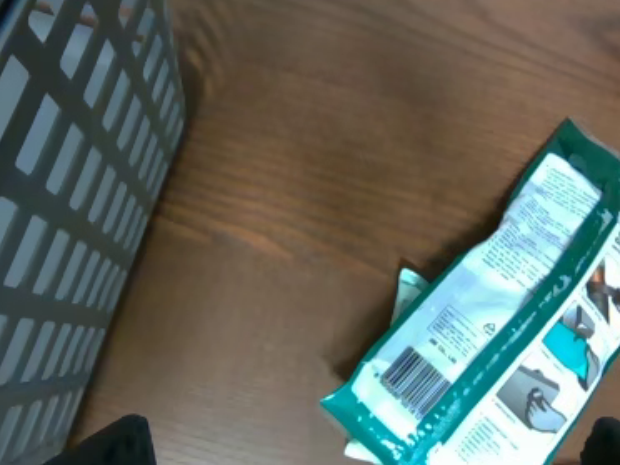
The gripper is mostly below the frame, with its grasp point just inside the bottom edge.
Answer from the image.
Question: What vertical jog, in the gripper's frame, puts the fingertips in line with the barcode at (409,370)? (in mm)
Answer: You'd move 142 millimeters down.

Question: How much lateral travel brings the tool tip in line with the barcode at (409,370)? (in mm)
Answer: About 28 millimeters right, I think.

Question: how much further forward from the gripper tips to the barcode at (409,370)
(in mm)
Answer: 202 millimeters from the fingertips.

